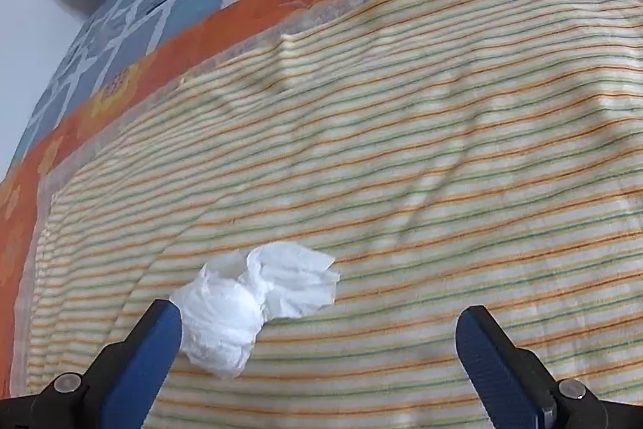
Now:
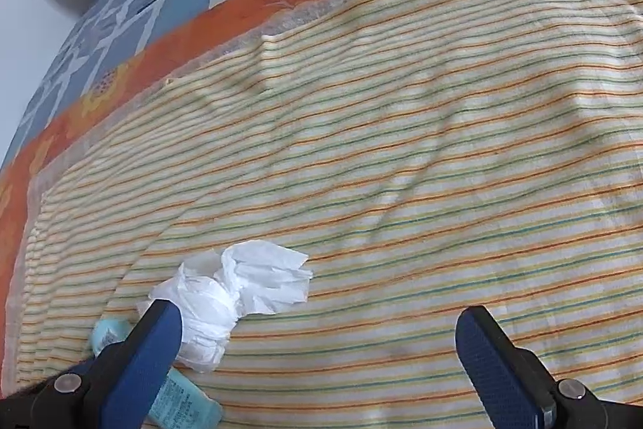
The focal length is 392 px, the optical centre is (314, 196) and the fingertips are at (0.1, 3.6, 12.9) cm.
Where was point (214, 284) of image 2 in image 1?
[239, 287]
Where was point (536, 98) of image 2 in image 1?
[560, 99]
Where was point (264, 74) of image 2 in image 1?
[284, 73]
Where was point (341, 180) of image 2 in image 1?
[367, 181]
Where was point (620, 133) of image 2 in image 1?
out of view
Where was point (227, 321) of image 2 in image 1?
[253, 325]
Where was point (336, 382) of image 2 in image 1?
[365, 386]
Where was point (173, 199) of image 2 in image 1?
[192, 200]
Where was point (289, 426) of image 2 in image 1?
out of view
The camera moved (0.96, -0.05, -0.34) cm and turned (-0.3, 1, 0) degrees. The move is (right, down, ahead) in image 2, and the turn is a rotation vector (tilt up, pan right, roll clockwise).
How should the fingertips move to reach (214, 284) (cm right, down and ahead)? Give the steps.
In image 1: (239, 287)
Lens distortion: too large to triangulate
Estimated depth ≈ 17.0 cm
Right of the camera ≈ -4.5 cm
Down from the camera ≈ 4.0 cm
Offset = (right, down, depth) - fingertips = (-4.5, 4.0, 17.0) - (0.1, 3.6, 12.9) = (-4.6, 0.4, 4.1) cm
Between the fingers? no
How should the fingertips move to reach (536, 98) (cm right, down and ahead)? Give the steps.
In image 1: (560, 99)
Lens distortion: too large to triangulate
Estimated depth ≈ 17.0 cm
Right of the camera ≈ 11.2 cm
Down from the camera ≈ -4.9 cm
Offset = (right, down, depth) - fingertips = (11.2, -4.9, 17.0) - (0.1, 3.6, 12.9) = (11.1, -8.5, 4.1) cm
Between the fingers? no
